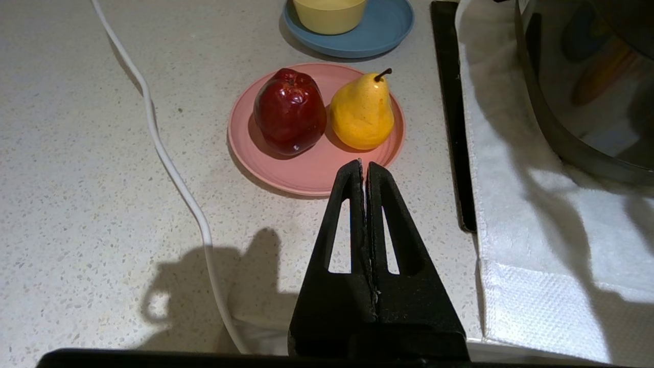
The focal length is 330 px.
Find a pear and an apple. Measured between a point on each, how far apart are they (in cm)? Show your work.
Pear: at (361, 111), depth ≈ 32.6 cm
Apple: at (289, 106), depth ≈ 31.0 cm
Offset in the image plane ≈ 6.9 cm
Depth offset = 32.6 - 31.0 = 1.6 cm
Straight-line distance = sqrt(offset in the image plane^2 + depth offset^2) = sqrt(6.9^2 + 1.6^2) = 7.1 cm
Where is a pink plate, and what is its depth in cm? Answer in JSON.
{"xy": [300, 174], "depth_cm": 34.4}
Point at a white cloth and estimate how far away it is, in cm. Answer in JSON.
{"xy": [566, 223], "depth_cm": 32.4}
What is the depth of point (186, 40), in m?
0.455
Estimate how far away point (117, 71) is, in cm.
42.0
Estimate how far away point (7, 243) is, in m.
0.299
